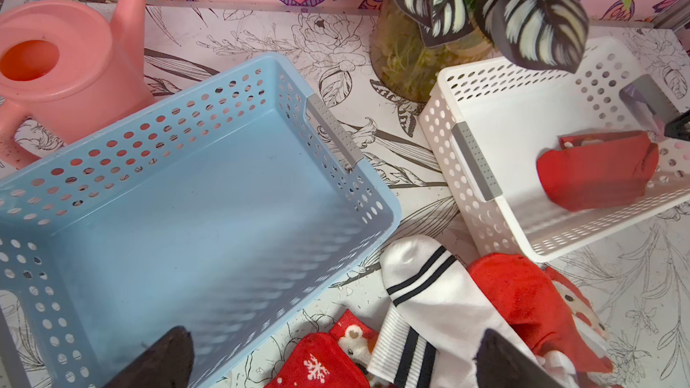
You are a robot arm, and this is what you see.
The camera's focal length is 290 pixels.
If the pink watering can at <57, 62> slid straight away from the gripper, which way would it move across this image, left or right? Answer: Left.
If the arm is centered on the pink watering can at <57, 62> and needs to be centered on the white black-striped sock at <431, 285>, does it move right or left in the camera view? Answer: Right.
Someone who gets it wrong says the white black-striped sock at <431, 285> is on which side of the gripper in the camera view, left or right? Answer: Left.
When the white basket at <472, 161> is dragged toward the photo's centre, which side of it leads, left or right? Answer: Left.
